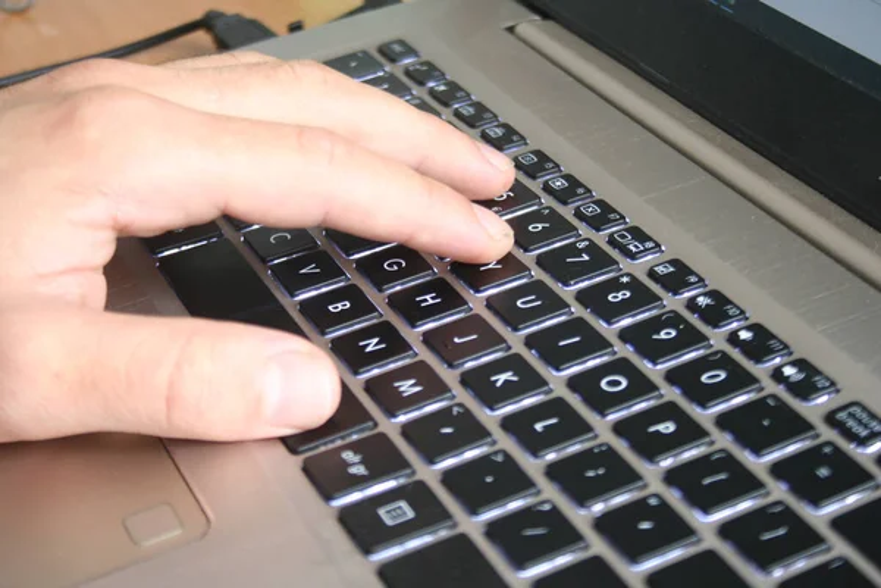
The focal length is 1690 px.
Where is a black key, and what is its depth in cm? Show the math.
Pixel: (395, 518)
Endpoints: (345, 529), (444, 507)
Span in pixels = √((444 − 345)² + (529 − 507)²) = 101 px
Physical span ≈ 1.5 cm
Distance = focal length × physical span / span in pixels = 1690 × 1.5 / 101 = 25.1 cm
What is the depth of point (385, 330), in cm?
28.5
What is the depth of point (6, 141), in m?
0.282
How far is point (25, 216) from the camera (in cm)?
27.1
